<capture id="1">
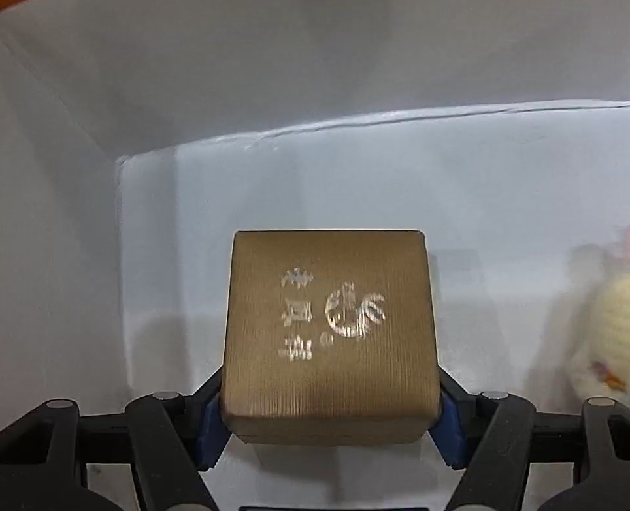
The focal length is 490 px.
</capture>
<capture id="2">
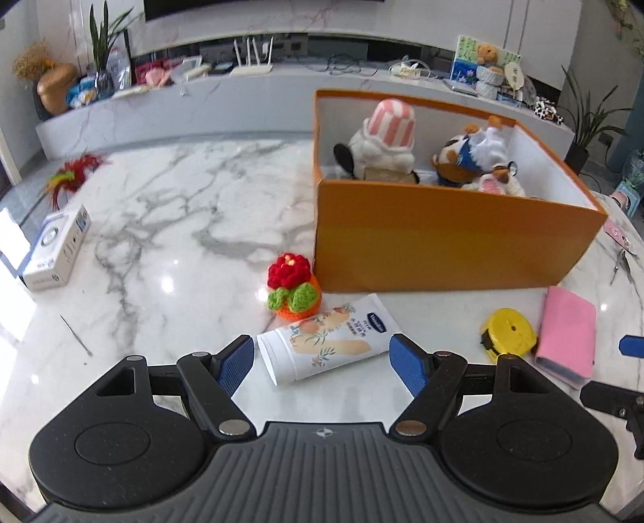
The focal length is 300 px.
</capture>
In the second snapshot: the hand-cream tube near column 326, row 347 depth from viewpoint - 19.4 cm
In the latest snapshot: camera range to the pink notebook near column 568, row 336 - 21.1 cm
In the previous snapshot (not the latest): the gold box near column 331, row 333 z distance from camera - 12.1 cm
